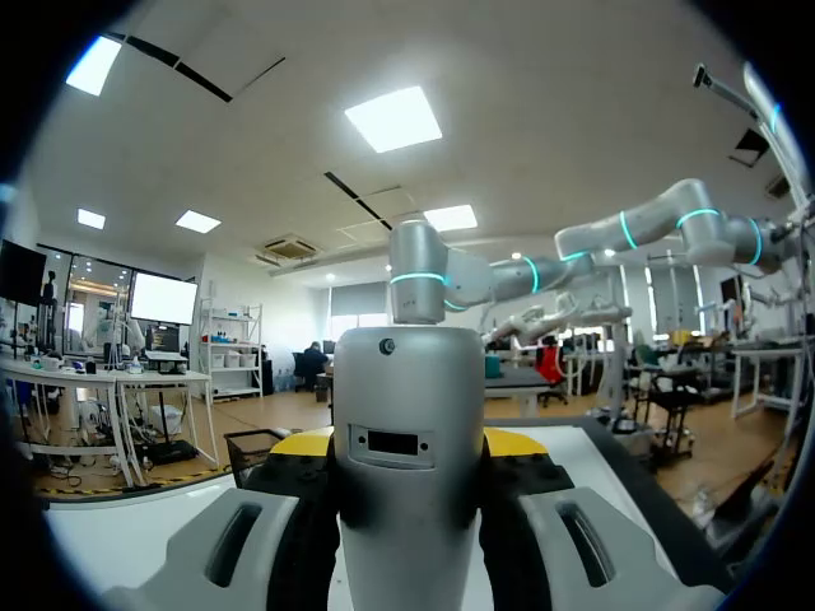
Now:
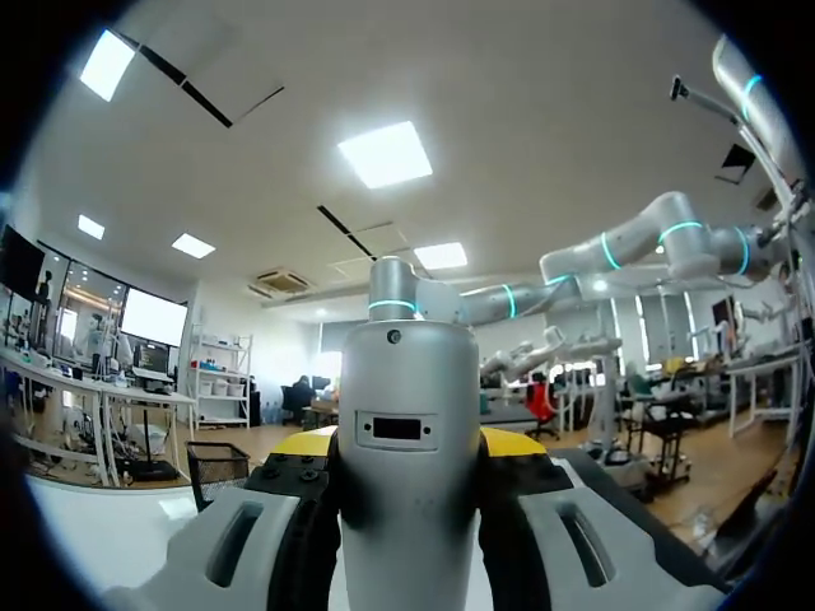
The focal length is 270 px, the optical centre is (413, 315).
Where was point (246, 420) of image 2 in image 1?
[259, 390]
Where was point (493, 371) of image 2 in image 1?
[506, 335]
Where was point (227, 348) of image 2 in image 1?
[237, 319]
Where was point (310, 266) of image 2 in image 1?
[317, 232]
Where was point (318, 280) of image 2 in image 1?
[327, 245]
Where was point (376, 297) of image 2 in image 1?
[399, 270]
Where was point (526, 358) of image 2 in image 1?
[538, 323]
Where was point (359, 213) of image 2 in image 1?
[367, 177]
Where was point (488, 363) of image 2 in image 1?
[501, 327]
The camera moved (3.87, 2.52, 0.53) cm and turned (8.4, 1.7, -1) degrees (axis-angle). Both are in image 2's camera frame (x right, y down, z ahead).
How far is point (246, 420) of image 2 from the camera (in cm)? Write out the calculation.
Match in image 1: (259, 390)
Lens distortion: too large to triangulate
Estimated depth ≈ 395.1 cm
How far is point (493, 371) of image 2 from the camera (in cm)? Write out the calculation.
Match in image 1: (506, 335)
Lens distortion: small
With the camera's turn undone = (506, 335) rotated by (-8.4, -1.7, 1) degrees = (498, 377)
Shift in y = 377 - 371 = 6 px, too small to triangulate
Estimated depth ≈ 165.3 cm
